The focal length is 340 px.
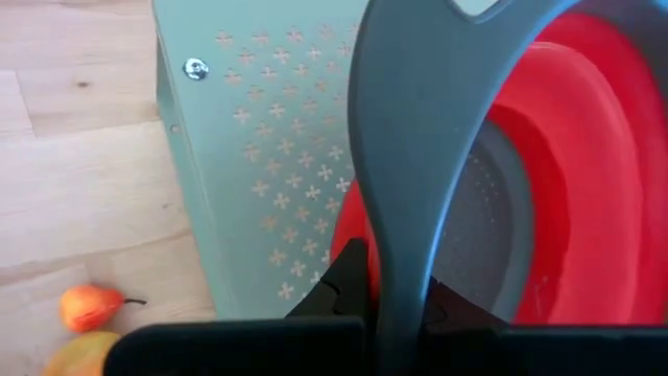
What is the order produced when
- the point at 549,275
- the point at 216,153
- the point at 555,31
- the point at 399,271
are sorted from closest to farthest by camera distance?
the point at 399,271 < the point at 555,31 < the point at 216,153 < the point at 549,275

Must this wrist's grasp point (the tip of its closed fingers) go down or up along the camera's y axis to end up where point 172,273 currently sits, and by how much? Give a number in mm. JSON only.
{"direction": "down", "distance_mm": 46}

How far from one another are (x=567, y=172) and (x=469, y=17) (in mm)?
133

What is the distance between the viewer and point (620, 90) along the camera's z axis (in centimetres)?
13.3

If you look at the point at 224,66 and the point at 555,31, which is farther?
the point at 224,66

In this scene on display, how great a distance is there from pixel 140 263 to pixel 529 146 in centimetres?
27.4

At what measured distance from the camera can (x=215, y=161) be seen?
0.141m

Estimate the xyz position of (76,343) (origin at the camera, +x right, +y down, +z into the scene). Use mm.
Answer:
(-169, 98, 216)

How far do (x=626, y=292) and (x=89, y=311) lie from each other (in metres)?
0.317

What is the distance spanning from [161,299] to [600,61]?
30.6cm

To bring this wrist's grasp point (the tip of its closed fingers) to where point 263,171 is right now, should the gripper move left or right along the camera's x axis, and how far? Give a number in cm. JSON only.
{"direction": "left", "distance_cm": 4.3}

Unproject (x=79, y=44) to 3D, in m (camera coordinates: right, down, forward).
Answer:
(-0.190, -0.109, 0.247)

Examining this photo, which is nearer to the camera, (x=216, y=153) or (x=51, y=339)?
(x=216, y=153)

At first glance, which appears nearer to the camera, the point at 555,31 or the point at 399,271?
the point at 399,271

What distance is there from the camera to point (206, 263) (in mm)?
280

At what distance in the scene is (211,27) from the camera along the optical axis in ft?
0.461

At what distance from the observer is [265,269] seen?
0.150 meters

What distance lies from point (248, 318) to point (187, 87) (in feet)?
0.334

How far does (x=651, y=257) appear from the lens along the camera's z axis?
0.157 metres

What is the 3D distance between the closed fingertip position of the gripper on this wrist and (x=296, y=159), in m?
0.064

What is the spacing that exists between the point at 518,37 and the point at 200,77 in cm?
11.9

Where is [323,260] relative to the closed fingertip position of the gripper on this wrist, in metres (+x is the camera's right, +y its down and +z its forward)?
(-0.017, 0.014, 0.052)

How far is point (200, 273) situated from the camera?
278 millimetres

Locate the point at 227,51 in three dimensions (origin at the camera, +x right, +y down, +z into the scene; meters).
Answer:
(-0.047, -0.059, 0.143)

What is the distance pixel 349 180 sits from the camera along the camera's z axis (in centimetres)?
16.7

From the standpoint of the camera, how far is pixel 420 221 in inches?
2.42

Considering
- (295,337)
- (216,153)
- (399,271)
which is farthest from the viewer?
(216,153)
